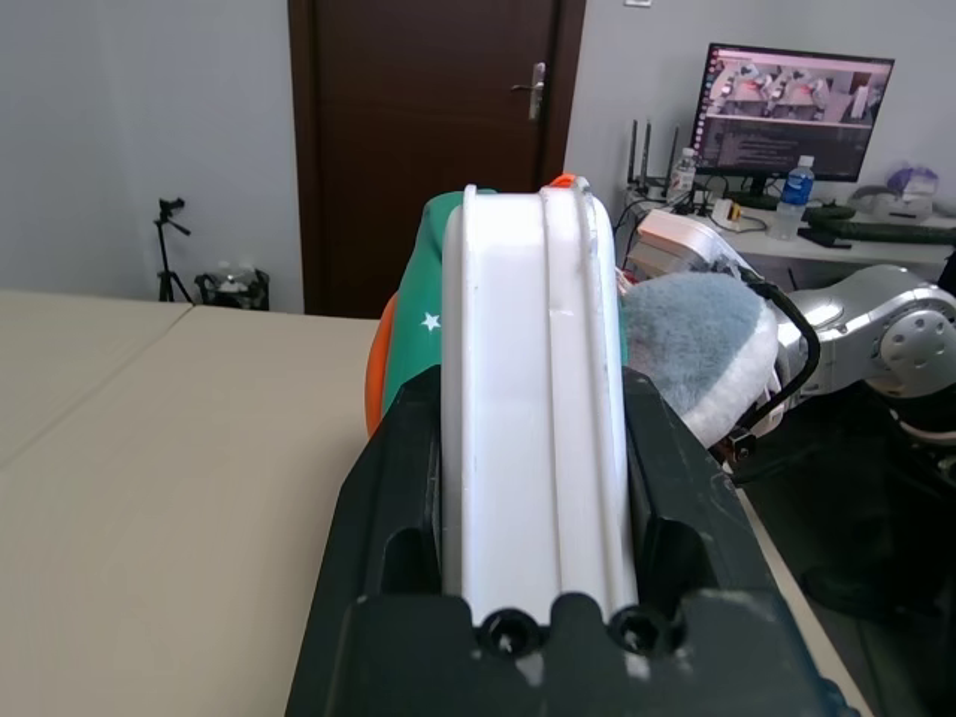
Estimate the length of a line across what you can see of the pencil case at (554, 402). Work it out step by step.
Real size: about 2.8 cm
Edge pixels: (442, 408), (622, 399)
Size in pixels = sqrt((622 - 442)^2 + (408 - 399)^2) = 180 px
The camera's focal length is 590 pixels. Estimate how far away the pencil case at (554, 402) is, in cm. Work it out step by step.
Depth = focal length * real size / size in pixels = 590 * 2.8 / 180 = 9.2 cm
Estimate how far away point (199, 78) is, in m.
1.95
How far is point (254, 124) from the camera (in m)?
2.02
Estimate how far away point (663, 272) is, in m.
0.26
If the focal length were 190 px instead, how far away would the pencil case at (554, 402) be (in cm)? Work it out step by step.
Depth = focal length * real size / size in pixels = 190 * 2.8 / 180 = 3.0 cm
